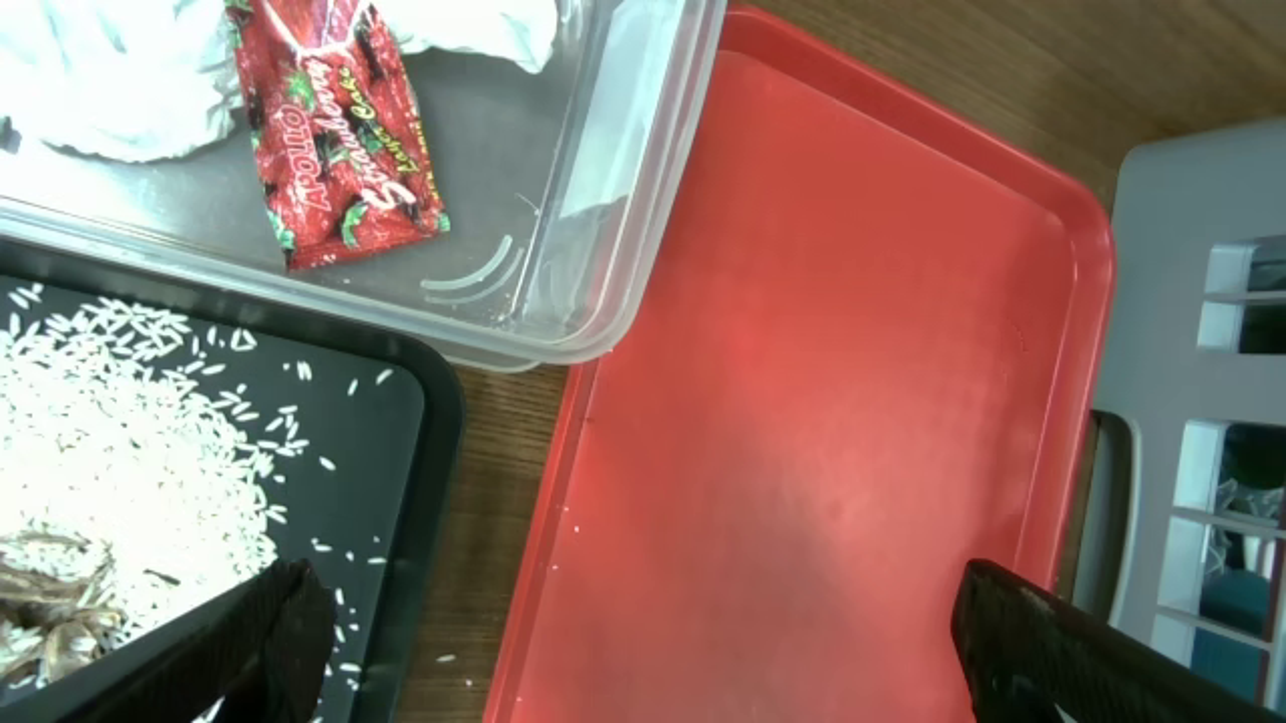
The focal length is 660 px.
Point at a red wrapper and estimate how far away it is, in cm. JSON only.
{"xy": [336, 133], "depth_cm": 21.6}
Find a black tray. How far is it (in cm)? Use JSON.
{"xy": [386, 430], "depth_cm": 23.9}
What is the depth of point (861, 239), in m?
0.319
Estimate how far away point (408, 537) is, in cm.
24.1
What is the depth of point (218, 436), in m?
0.218
